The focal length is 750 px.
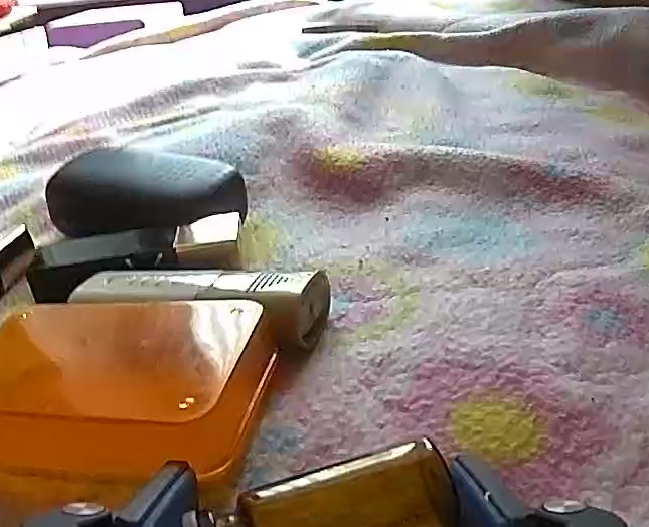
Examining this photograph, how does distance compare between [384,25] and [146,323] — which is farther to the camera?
[384,25]

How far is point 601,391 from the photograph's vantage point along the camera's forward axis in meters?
0.180

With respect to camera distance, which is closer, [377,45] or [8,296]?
[8,296]

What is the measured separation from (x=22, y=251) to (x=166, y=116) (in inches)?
8.25

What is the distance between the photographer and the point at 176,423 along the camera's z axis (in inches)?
6.22

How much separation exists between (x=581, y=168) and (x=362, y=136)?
0.416ft

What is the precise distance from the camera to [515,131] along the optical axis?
38.0cm

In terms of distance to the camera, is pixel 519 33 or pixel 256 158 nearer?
pixel 256 158

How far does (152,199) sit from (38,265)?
50 mm

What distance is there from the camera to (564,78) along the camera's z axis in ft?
1.657

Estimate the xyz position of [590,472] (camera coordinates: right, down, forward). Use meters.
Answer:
(0.060, 0.046, 0.157)

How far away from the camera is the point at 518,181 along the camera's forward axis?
0.302 metres

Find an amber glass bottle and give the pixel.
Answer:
(343, 521)

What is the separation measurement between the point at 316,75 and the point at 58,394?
1.168 ft

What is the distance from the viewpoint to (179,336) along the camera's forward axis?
0.193 m

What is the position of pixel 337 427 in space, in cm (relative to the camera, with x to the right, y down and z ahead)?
(0.3, 4.1, 18.4)

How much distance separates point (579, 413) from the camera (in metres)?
0.174

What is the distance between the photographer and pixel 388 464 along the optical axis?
126 mm
